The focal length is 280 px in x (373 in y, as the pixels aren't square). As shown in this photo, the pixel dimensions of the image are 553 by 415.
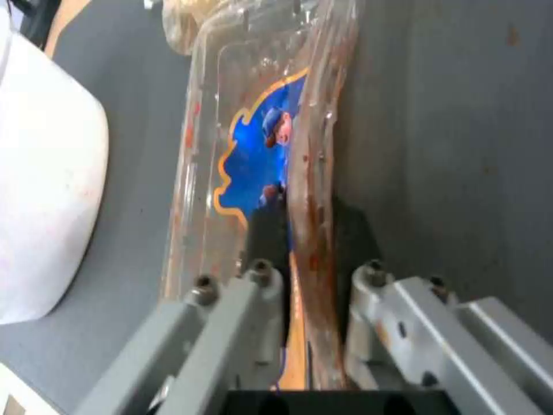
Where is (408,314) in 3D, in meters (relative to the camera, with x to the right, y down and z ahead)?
(0.033, 0.020, 0.071)

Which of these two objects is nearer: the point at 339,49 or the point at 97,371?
the point at 339,49

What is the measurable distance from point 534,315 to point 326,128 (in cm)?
8.7

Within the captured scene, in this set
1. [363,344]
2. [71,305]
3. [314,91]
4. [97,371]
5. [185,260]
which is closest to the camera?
[363,344]

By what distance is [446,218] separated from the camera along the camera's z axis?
107mm

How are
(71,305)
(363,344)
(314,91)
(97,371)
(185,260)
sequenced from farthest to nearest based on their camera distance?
1. (71,305)
2. (97,371)
3. (185,260)
4. (314,91)
5. (363,344)

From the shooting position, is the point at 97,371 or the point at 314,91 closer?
the point at 314,91

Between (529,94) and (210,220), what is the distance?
0.483 feet

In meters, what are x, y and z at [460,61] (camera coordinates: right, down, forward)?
(0.076, -0.045, 0.115)

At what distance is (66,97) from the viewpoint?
9.65 inches

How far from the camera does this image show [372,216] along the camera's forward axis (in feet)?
0.399

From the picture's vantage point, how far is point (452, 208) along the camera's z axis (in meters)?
0.106

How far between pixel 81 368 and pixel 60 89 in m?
0.180

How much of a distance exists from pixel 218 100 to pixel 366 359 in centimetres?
13.5

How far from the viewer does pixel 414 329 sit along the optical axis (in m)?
0.069

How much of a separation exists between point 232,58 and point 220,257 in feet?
0.285

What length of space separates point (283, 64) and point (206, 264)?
0.091 m

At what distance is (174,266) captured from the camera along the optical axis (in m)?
0.168

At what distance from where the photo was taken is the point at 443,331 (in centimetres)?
6.2

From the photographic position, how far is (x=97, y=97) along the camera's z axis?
1.047 feet

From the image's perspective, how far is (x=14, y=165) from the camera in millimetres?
197

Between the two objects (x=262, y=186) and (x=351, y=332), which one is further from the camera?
(x=262, y=186)

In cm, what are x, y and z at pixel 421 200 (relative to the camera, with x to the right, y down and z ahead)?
(5.9, -0.2, 11.3)
